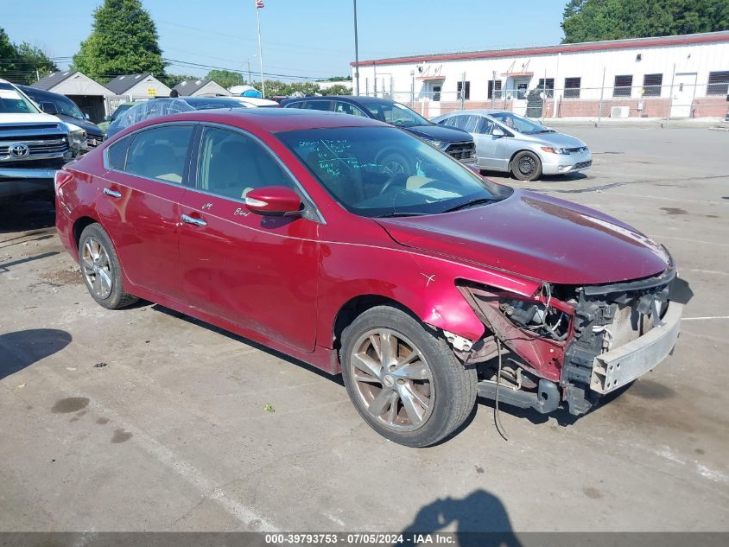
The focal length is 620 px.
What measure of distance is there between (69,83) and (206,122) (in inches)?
2000

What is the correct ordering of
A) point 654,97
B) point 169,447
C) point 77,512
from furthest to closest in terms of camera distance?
point 654,97
point 169,447
point 77,512

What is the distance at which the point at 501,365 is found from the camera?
133 inches

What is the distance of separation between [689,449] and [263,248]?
2786mm

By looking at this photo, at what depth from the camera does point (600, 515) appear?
9.82ft

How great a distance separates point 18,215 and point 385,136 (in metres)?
8.15

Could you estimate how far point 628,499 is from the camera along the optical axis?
311cm

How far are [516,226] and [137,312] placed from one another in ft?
12.2

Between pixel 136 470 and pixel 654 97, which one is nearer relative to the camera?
pixel 136 470

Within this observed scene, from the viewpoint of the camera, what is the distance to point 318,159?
4097 millimetres

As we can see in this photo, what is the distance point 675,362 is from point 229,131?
3.69m

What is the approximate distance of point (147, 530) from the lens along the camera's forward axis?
293 centimetres

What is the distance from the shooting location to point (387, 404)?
3.62 metres

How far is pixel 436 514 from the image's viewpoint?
303 centimetres

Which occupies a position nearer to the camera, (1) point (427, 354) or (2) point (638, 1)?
(1) point (427, 354)

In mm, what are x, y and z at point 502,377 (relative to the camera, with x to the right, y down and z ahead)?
(770, 579, 3475)

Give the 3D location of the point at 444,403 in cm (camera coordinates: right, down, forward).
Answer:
(42, 69, 329)

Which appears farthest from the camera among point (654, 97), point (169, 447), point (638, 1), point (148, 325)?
point (638, 1)

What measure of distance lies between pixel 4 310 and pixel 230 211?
3.10m

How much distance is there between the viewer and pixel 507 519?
2.98 metres

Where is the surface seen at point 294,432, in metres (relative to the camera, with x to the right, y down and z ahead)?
(-0.42, 0.96, 3.75)

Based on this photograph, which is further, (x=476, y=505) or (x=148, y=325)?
(x=148, y=325)

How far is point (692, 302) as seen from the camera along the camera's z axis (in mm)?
5862
